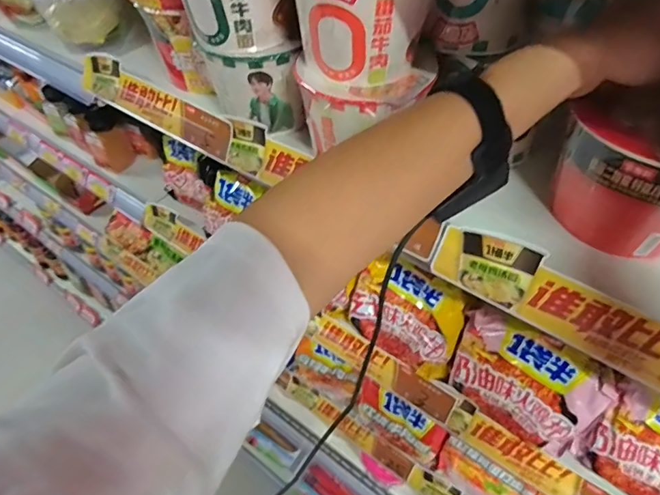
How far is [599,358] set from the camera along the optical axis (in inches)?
14.68

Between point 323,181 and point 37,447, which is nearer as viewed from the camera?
point 37,447

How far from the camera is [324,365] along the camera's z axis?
838 millimetres

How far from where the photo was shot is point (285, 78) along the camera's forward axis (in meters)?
0.467

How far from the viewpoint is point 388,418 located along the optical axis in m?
0.767

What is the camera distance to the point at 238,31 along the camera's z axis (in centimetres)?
41.9

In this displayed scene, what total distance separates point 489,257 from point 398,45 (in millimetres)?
197

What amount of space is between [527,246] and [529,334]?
167 mm

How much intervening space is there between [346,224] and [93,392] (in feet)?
0.504

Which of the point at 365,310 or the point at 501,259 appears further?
the point at 365,310

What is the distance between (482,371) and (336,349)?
0.220 metres

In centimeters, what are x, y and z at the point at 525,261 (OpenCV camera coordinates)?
(16.5, 1.2, 38.8)

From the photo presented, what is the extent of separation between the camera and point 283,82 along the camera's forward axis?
46.9 cm

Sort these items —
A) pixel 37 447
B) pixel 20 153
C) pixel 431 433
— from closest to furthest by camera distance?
1. pixel 37 447
2. pixel 431 433
3. pixel 20 153

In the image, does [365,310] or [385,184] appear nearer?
[385,184]

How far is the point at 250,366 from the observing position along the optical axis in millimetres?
246

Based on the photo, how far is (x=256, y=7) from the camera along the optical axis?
0.410m

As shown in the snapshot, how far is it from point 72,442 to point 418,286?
1.470 ft

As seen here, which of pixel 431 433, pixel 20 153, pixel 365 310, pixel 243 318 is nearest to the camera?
pixel 243 318

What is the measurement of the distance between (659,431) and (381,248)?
0.408m

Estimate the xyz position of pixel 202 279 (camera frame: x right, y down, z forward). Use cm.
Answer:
(-6.7, 1.7, 24.4)

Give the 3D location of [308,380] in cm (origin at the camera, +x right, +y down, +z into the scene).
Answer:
(-4.0, 25.1, 87.9)

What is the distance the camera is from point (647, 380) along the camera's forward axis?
36.1cm
